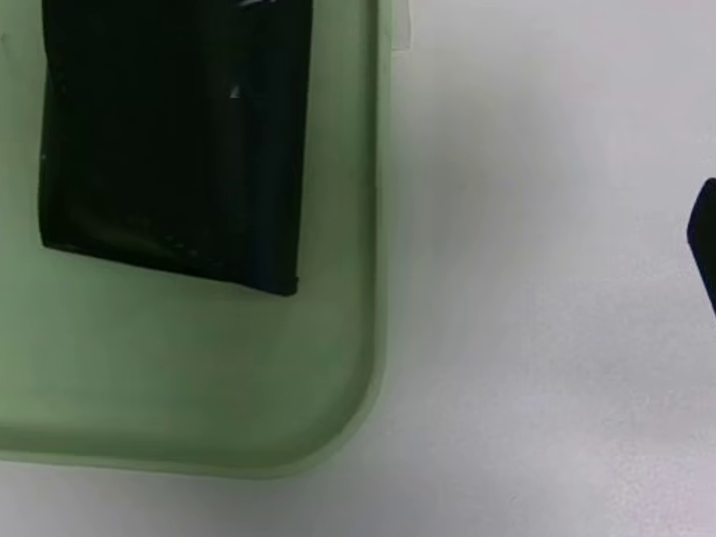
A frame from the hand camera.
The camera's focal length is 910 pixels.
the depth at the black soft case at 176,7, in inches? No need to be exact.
about 8 in
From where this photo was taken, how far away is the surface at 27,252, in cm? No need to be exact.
about 25 cm
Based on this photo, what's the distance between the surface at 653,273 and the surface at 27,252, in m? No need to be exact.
about 0.17 m
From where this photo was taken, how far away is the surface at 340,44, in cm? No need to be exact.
about 23 cm
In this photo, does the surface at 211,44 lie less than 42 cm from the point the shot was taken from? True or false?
true
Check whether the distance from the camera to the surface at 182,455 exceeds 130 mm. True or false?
true
